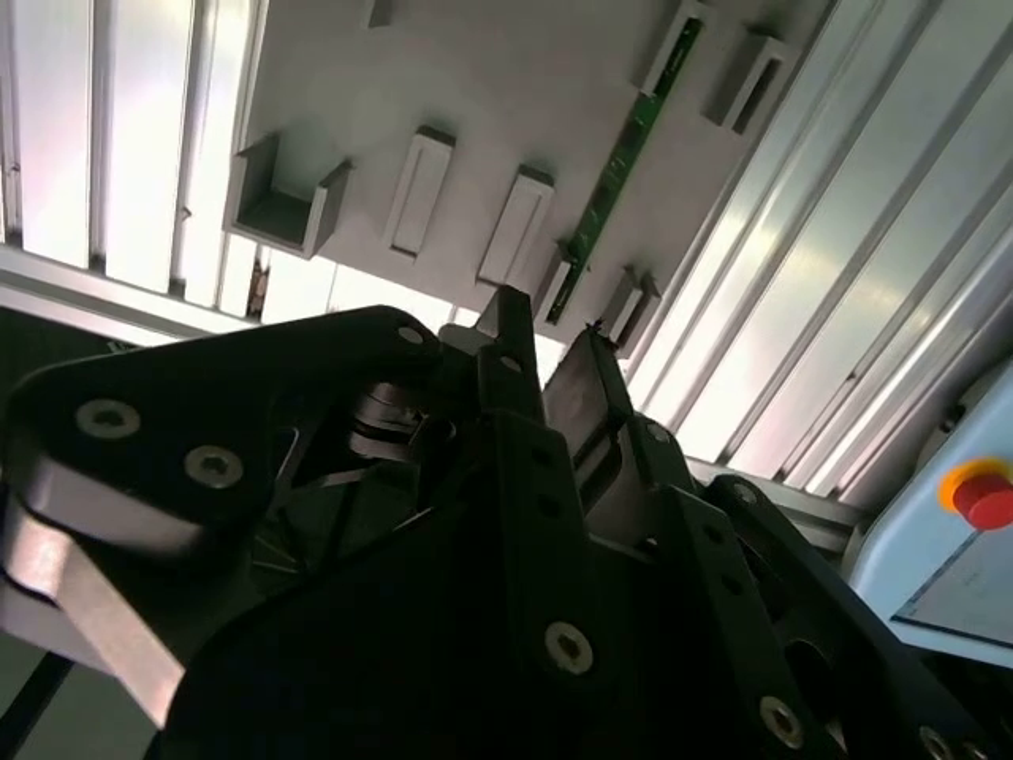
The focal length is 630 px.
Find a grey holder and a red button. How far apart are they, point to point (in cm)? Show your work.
Grey holder: at (287, 222), depth ≈ 27.3 cm
Red button: at (983, 497), depth ≈ 31.3 cm
Offset in the image plane ≈ 36.1 cm
Depth offset = 31.3 − 27.3 = 4.0 cm
Distance = √(offset in the image plane² + depth offset²) = √(36.1² + 4.0²) = 36.3 cm
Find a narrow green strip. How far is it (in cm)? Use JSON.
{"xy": [644, 110], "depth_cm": 25.5}
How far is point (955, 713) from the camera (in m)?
0.084
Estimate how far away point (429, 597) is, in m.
0.070
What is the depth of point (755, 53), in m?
0.240
